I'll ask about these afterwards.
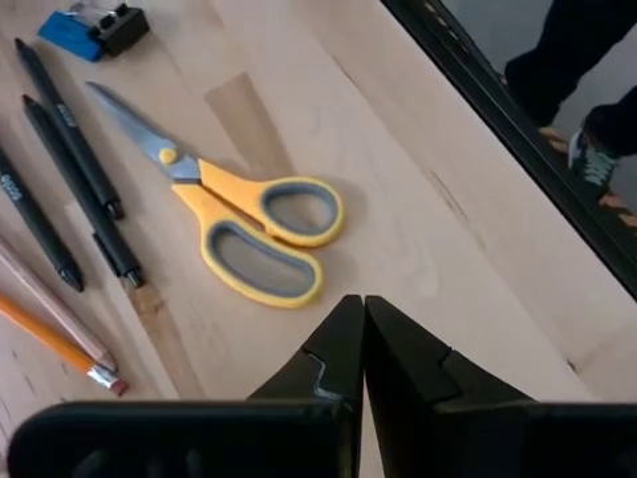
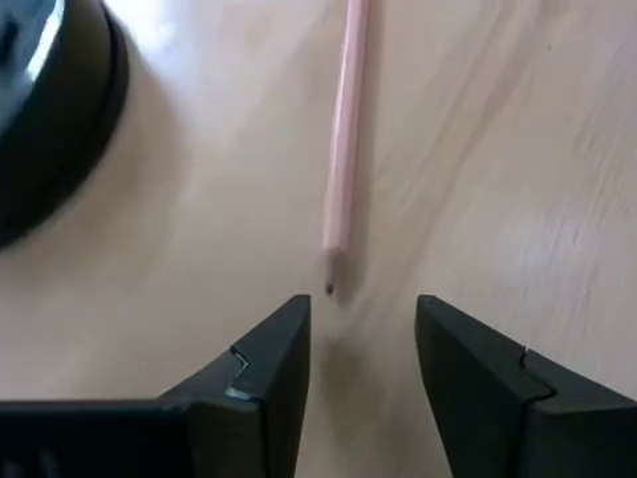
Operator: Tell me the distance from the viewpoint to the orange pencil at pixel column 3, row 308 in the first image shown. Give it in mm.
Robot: Approximately 234 millimeters.
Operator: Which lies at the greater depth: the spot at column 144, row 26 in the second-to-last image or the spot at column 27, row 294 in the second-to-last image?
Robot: The spot at column 144, row 26 in the second-to-last image is the more distant one.
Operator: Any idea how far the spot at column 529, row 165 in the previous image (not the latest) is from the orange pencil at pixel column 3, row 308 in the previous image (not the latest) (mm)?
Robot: 306 millimeters or so.
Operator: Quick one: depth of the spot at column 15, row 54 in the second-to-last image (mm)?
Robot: That's 285 millimeters.
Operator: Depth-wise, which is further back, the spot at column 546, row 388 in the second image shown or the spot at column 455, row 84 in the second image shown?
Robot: The spot at column 455, row 84 in the second image shown.
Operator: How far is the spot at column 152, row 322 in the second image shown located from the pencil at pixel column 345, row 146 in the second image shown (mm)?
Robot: 72 millimeters
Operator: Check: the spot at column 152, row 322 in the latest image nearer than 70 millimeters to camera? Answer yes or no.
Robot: No.
